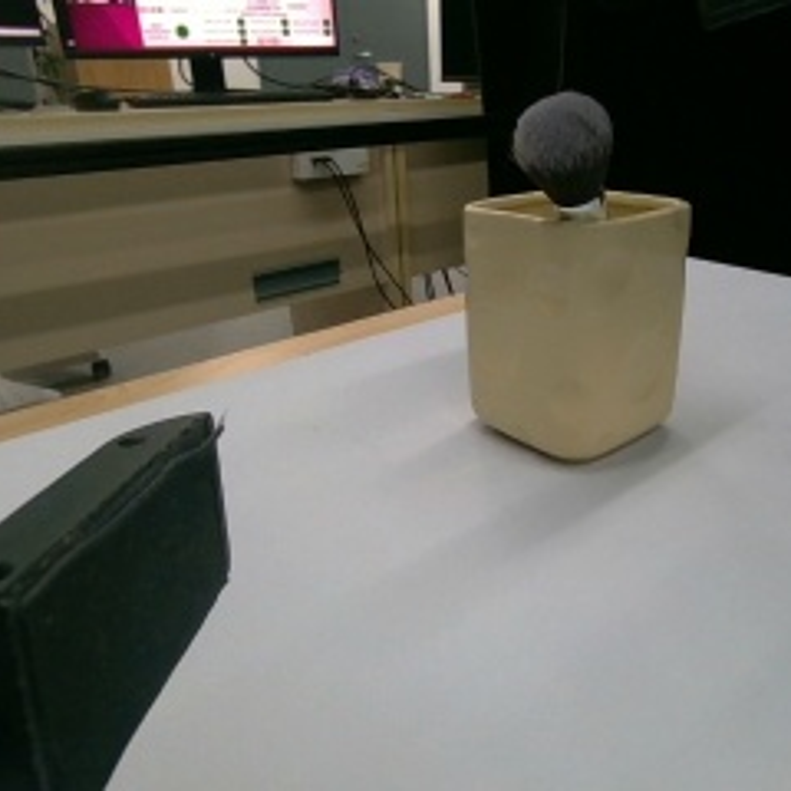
The real-world width of the cup is close to 96 mm.
